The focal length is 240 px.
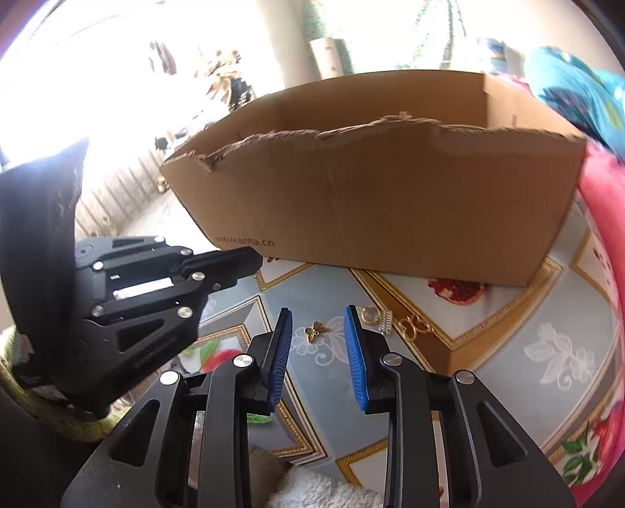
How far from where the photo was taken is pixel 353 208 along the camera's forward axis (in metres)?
0.125

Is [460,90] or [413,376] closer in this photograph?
[413,376]

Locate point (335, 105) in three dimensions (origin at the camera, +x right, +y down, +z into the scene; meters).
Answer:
(0.022, -0.204, 0.276)

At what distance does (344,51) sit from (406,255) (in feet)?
7.241

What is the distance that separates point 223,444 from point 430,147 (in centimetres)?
11.8

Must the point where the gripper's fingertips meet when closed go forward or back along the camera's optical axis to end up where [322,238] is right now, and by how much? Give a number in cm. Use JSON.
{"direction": "forward", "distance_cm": 2.5}

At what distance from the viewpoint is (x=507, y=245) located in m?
0.097

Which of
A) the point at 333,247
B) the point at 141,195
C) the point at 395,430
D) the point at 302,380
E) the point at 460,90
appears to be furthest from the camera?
the point at 141,195

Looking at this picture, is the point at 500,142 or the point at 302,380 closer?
the point at 500,142

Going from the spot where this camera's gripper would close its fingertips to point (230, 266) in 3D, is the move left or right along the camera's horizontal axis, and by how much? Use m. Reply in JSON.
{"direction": "left", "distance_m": 0.054}

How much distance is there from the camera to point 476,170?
0.078 m

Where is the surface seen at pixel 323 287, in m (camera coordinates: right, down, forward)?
(0.003, 0.020, 0.163)

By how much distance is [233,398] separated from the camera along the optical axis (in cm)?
5.6

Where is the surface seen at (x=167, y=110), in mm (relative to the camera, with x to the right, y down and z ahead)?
(-1580, -1537, 1776)

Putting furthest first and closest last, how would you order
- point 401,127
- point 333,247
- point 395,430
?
point 333,247 → point 401,127 → point 395,430

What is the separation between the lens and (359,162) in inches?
3.99

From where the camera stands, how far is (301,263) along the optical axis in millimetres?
185

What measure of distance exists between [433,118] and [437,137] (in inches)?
9.03

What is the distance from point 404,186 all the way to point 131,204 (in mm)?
2573

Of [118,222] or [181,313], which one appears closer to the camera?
[181,313]

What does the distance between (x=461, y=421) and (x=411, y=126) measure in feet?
0.332

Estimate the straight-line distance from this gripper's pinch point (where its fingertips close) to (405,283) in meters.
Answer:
0.061

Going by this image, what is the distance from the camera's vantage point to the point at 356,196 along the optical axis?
0.385 feet

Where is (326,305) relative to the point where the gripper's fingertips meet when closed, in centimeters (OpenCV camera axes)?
(0.4, -0.6, 2.2)

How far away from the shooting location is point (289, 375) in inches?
4.86

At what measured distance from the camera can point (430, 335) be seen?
0.118 m

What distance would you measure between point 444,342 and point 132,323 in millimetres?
149
